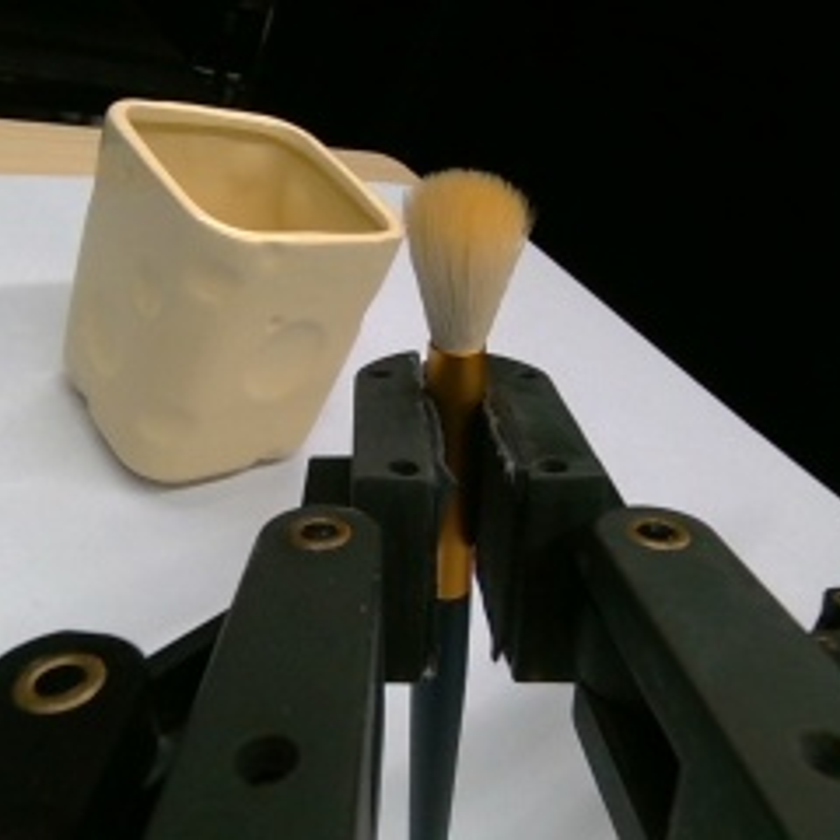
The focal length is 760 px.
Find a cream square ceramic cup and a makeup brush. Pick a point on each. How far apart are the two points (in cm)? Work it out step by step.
Cream square ceramic cup: at (243, 236), depth ≈ 21.0 cm
Makeup brush: at (467, 215), depth ≈ 9.0 cm
Difference across the image ≈ 5.8 cm
Depth difference = 21.0 - 9.0 = 12.0 cm
Straight-line distance = √(difference across the image² + depth difference²) = √(5.8² + 12.0²) = 13.3 cm
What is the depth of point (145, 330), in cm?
23.4
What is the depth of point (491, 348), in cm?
45.8
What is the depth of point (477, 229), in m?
0.09
